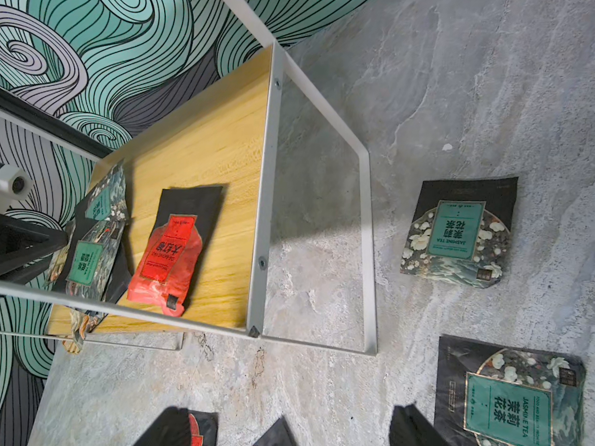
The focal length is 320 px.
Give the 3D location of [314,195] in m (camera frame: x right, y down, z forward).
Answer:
(0.020, -0.029, 0.381)

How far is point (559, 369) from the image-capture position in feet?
0.697

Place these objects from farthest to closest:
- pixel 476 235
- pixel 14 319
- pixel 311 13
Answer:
pixel 14 319, pixel 311 13, pixel 476 235

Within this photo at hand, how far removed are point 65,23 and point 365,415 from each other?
717mm

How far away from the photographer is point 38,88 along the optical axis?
0.672 m

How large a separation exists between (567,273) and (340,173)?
0.216m

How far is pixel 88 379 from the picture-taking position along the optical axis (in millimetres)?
531

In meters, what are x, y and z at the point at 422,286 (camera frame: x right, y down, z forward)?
(0.109, 0.052, 0.281)

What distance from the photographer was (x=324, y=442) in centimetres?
28.0

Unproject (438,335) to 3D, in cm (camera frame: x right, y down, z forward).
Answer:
(11.4, 8.6, 26.0)

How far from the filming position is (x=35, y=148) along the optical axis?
726 millimetres

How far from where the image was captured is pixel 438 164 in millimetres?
310

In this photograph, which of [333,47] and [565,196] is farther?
[333,47]

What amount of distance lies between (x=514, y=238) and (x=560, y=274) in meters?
0.036

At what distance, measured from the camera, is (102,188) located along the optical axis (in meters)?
0.321

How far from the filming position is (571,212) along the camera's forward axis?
0.241 metres

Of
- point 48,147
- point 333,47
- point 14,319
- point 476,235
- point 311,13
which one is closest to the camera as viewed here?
point 476,235

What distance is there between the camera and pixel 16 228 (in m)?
0.304

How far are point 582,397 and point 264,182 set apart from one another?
0.776ft

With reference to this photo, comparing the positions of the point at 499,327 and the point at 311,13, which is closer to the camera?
the point at 499,327

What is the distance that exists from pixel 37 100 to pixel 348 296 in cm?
81.6

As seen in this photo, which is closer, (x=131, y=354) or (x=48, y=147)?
(x=131, y=354)

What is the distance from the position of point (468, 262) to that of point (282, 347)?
195mm
